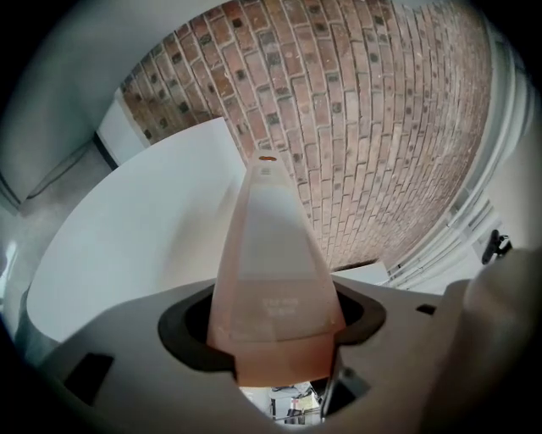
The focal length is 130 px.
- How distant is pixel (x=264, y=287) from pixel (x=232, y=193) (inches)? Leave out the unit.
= 14.5
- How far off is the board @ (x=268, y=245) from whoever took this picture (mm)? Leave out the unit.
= 100
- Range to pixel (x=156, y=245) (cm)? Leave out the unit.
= 14.3
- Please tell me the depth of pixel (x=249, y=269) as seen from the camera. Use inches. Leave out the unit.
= 3.4
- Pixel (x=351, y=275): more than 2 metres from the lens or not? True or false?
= false
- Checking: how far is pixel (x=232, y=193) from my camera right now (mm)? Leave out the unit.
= 401
